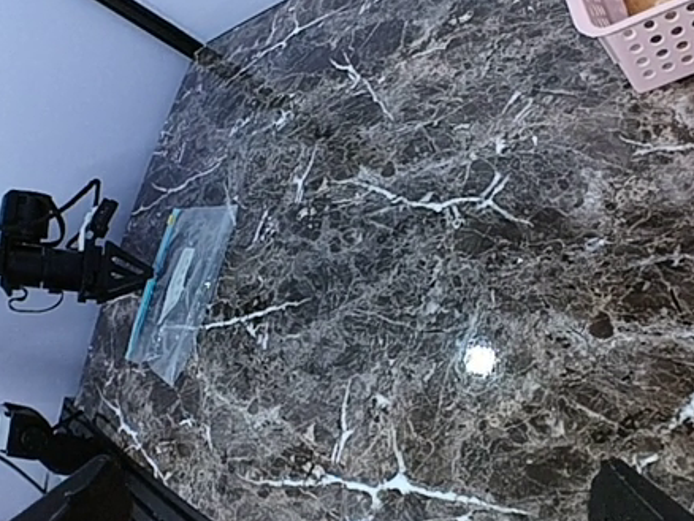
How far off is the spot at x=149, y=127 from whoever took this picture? Its depth is about 0.982 metres.
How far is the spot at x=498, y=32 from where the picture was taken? Looks like 0.447 metres.
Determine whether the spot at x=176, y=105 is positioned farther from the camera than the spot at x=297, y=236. yes
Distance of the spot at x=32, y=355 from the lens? Around 0.821 metres.
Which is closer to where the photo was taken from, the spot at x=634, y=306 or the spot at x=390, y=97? The spot at x=634, y=306, by the look of it.
